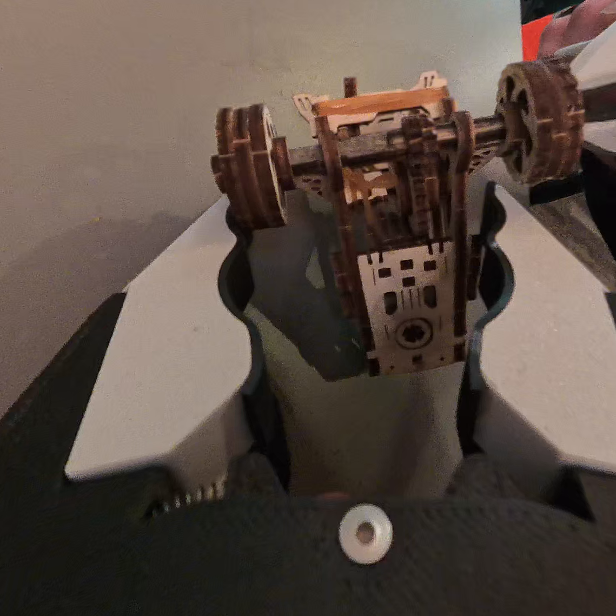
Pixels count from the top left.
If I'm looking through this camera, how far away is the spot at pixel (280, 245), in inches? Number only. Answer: 6.3
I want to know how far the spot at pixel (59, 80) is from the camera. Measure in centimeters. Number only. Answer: 12.3
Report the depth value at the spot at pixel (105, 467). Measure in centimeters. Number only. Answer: 6.9
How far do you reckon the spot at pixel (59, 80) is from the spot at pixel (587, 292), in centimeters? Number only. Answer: 14.6
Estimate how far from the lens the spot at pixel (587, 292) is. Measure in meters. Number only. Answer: 0.082
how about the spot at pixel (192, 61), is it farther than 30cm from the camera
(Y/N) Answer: N.
